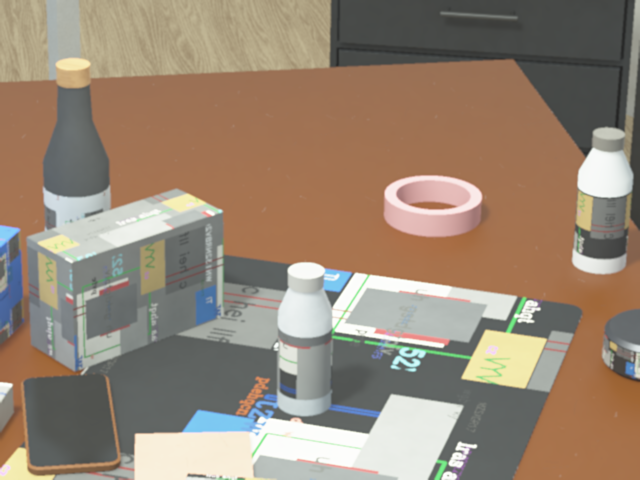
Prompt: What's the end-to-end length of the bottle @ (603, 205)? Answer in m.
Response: 0.14 metres

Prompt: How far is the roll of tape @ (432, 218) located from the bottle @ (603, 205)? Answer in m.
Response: 0.18 metres

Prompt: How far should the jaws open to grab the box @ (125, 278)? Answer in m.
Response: 0.12 metres

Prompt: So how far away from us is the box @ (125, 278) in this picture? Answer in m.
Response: 1.91 metres

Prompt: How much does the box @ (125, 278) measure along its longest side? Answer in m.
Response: 0.18 metres

